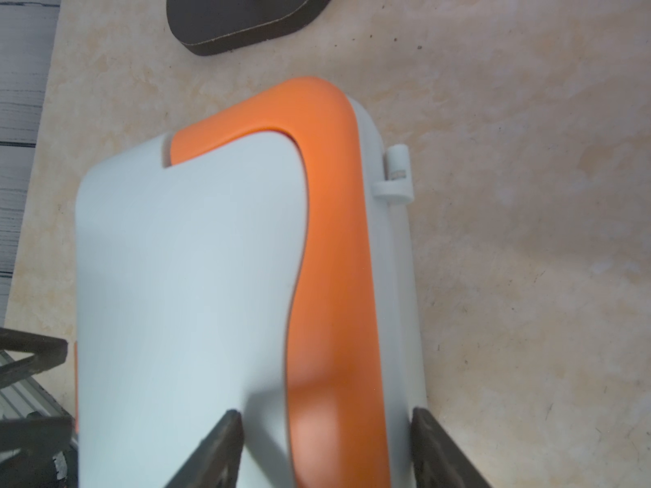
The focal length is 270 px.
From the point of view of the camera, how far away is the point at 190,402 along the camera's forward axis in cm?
9.8

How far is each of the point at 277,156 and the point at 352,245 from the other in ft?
0.122

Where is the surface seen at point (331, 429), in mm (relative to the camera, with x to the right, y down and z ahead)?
(2, 47, 73)

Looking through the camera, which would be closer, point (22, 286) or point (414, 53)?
point (414, 53)

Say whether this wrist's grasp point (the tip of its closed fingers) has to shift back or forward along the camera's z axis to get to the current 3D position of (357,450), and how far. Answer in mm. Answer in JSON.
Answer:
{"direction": "back", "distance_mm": 22}

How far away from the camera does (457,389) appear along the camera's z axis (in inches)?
7.33

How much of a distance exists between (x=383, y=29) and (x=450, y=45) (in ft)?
0.178

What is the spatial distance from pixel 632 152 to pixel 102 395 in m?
0.300

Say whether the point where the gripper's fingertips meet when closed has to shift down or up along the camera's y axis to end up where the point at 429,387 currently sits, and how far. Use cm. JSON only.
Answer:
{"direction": "down", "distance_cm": 4.3}

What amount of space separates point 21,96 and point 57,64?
132 millimetres

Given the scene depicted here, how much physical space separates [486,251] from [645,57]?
130 mm

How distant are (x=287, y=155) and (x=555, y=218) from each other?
176 mm

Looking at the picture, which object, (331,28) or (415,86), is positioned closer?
(415,86)

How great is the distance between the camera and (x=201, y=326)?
98mm

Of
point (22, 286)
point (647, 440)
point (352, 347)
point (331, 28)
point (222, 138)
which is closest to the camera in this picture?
point (352, 347)

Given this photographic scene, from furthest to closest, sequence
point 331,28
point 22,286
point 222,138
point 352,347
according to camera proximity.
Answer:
point 22,286
point 331,28
point 222,138
point 352,347

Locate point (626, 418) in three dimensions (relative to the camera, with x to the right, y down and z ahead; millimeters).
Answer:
(174, 94, 151)

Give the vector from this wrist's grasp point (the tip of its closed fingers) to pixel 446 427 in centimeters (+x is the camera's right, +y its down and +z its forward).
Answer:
(8.4, 6.8, 9.5)

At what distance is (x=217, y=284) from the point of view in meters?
0.096

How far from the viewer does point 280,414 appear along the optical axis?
80 mm

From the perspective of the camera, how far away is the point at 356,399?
73 millimetres

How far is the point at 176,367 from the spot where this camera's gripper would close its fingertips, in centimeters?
5.9

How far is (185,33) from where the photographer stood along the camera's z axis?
285 millimetres

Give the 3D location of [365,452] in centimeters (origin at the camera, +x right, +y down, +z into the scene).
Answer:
(1.1, 5.2, 7.1)

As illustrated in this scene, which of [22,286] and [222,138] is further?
[22,286]

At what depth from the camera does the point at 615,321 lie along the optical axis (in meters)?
0.156

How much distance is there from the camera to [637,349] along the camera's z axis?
0.151 meters
